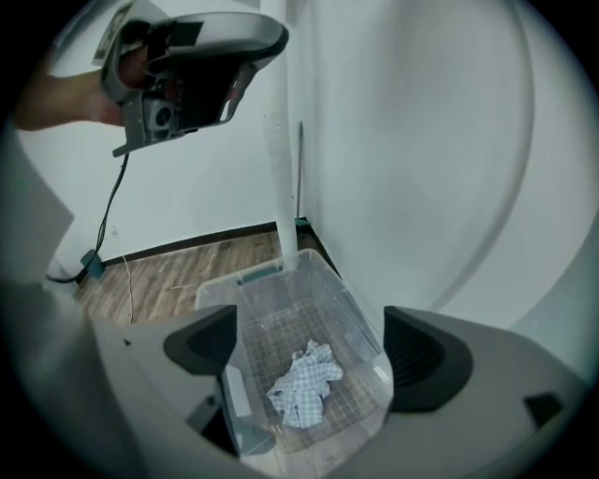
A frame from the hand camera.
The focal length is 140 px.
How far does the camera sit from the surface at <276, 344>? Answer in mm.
The camera is 478 mm from the surface at <276, 344>.
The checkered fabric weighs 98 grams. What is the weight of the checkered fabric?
98 grams
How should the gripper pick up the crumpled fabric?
Pinch a raised fold gently and lift it straight up.
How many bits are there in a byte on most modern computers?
Eight
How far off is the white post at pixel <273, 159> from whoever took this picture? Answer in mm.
448 mm.
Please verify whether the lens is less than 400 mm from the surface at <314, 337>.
No.
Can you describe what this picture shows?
A wide-angle gripper camera looks down at a clear plastic bin with a crumpled checkered cloth in it, in the corner of a white-walled room, while a hand holds a grey device at the upper left.
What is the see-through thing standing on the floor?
A plastic storage bin
